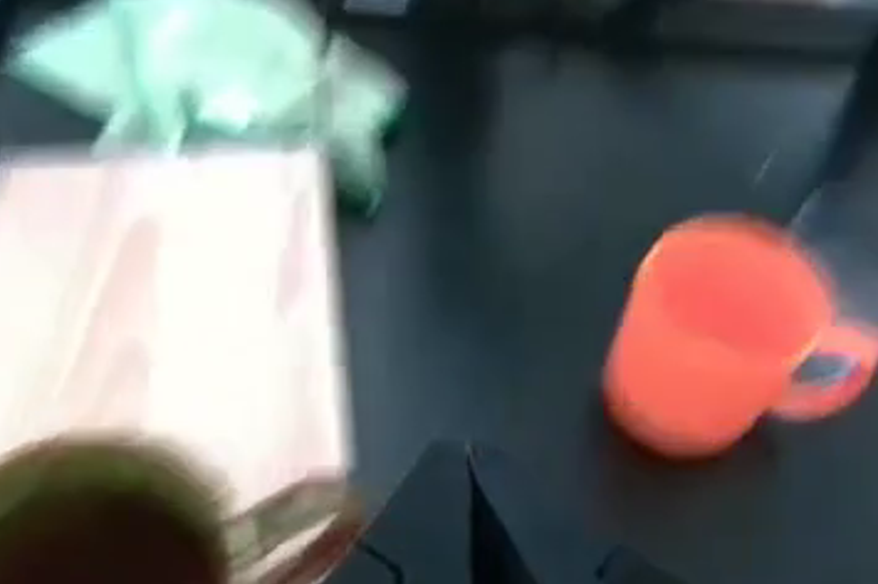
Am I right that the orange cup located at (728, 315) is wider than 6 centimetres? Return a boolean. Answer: true
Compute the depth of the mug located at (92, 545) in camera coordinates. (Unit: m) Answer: Approximately 0.274 metres.
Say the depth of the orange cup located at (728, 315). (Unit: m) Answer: Close to 0.411 metres.
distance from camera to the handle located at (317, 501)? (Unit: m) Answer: Close to 0.251 metres.
